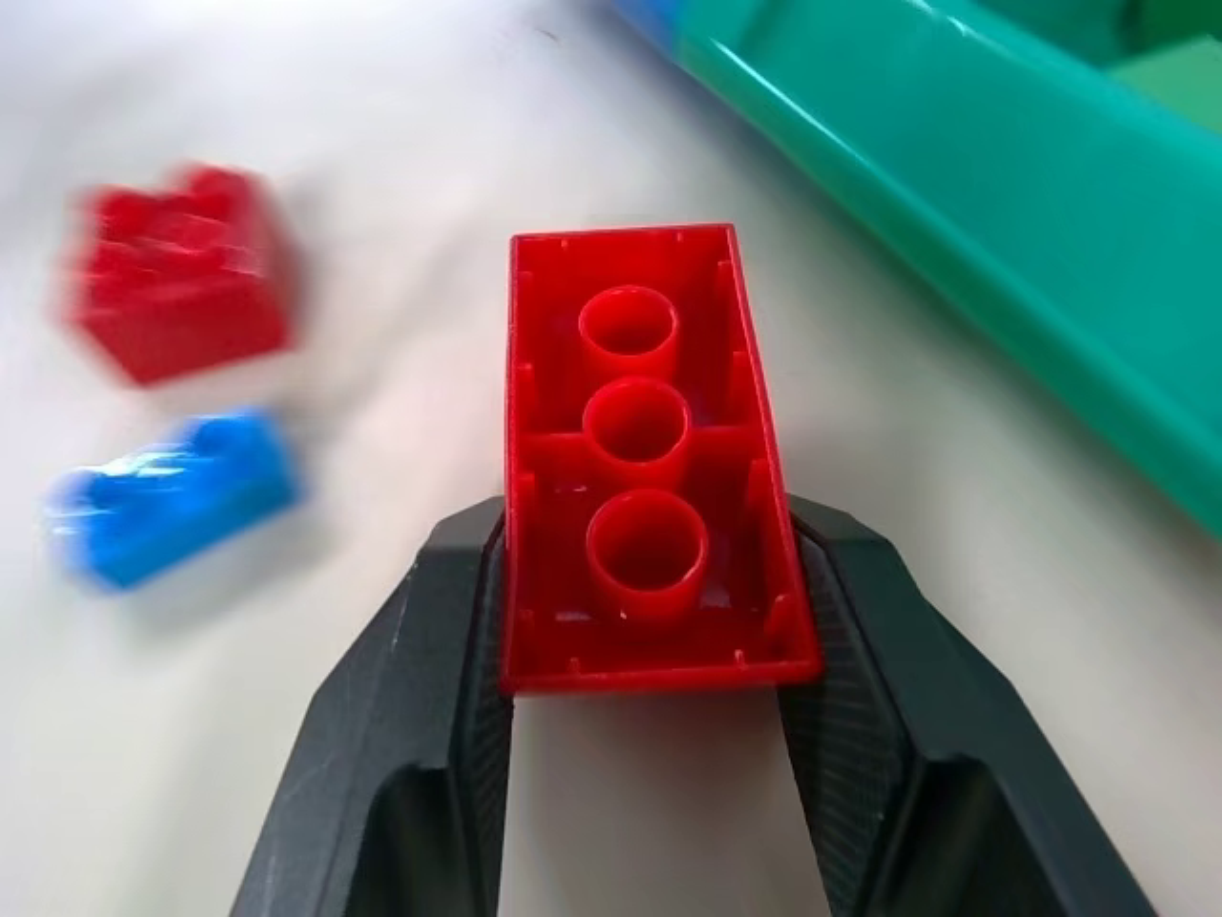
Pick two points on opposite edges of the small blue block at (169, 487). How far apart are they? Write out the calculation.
Physical size ~ 1.8 cm
Opposite edges: (149, 447), (200, 550)
Size in pixels = sqrt((200 - 149)**2 + (550 - 447)**2) = 115 px
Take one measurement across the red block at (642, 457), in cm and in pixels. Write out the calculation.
Physical size ~ 2.9 cm
Opposite edges: (506, 460), (776, 456)
Size in pixels = sqrt((776 - 506)**2 + (460 - 456)**2) = 270 px
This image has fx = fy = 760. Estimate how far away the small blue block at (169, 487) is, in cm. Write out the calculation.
Depth = focal length * physical size / size in pixels = 760 * 1.8 / 115 = 11.9 cm
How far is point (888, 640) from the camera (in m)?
0.07
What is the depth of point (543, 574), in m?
0.09
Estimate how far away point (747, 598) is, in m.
0.08
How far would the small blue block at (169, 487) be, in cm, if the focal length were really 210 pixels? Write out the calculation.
Depth = focal length * physical size / size in pixels = 210 * 1.8 / 115 = 3.3 cm
